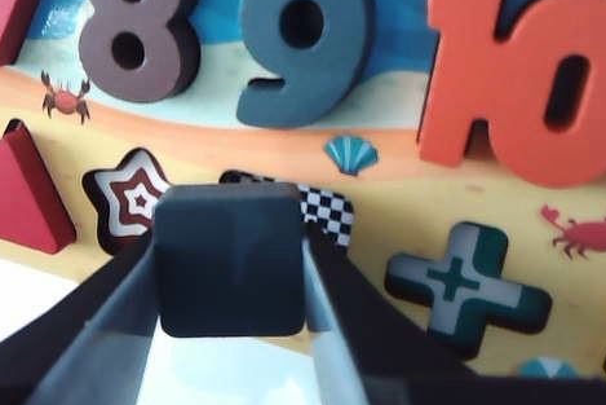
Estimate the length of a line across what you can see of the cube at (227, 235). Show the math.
Real span ≈ 3.4 cm
Edges: (227, 181), (229, 337)
Span in the image = √((229 − 227)² + (337 − 181)²) = 156 px
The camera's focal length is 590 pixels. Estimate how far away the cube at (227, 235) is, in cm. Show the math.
Depth = focal length × real span / span in the image = 590 × 3.4 / 156 = 12.9 cm
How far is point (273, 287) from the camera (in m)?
0.13
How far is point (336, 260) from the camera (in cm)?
11.5
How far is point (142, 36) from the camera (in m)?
0.13
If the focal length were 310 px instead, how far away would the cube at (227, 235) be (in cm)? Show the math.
Depth = focal length × real span / span in the image = 310 × 3.4 / 156 = 6.8 cm
